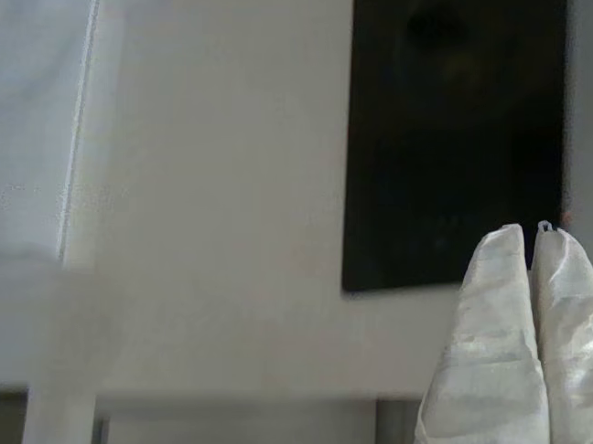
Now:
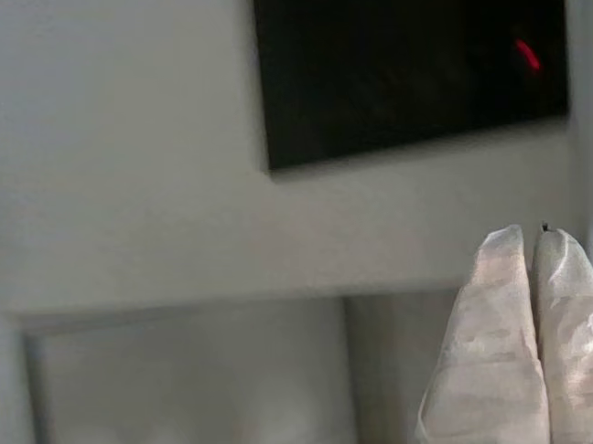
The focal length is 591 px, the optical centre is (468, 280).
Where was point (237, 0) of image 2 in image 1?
[337, 156]
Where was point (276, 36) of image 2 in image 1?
[364, 185]
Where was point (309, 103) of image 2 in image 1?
[383, 238]
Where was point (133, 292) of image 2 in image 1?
[207, 383]
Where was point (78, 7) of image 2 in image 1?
[210, 152]
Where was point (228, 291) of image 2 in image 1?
[291, 388]
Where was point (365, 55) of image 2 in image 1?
[432, 204]
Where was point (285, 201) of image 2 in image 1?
[352, 314]
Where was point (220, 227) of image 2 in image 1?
[293, 333]
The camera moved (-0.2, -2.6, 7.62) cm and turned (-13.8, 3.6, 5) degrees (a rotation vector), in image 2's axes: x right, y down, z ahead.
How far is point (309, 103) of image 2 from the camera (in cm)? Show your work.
Match in image 1: (383, 238)
Lens distortion: small
Corrected for the turn = (383, 238) rotated by (13.8, -3.6, -5) degrees = (330, 98)
Shift in x = 330 − 309 = 21 px
Pixels from centre = 330 − 468 = -138 px
Depth = (focal length × move right − pixels from centre × move ahead) / shift = (591 × (-0.2) − (-138) × 7.62) / 21 = (-118.2 − (-1051.56)) / 21 = 933.36 / 21 = 44.4 cm
